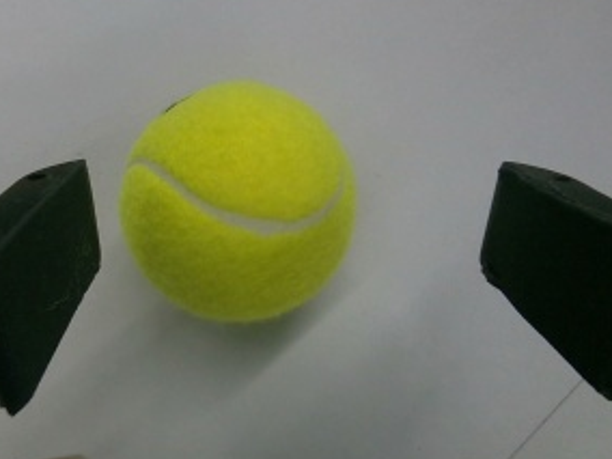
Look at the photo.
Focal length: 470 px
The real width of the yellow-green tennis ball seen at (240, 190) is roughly 0.06 meters.
